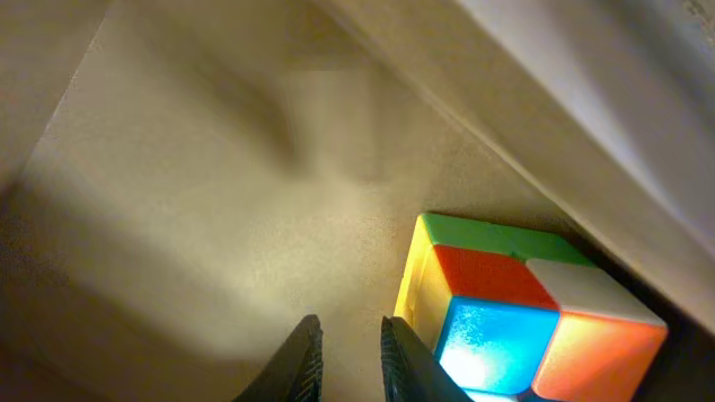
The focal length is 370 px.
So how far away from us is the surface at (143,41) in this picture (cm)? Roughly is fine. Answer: 11 cm
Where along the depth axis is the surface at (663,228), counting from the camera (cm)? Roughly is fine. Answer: 10 cm
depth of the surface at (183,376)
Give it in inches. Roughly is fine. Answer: 6 in
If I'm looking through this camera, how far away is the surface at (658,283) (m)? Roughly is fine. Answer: 0.11 m
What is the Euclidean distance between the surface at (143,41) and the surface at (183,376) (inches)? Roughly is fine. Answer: 5 in
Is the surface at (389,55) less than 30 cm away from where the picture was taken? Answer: Yes
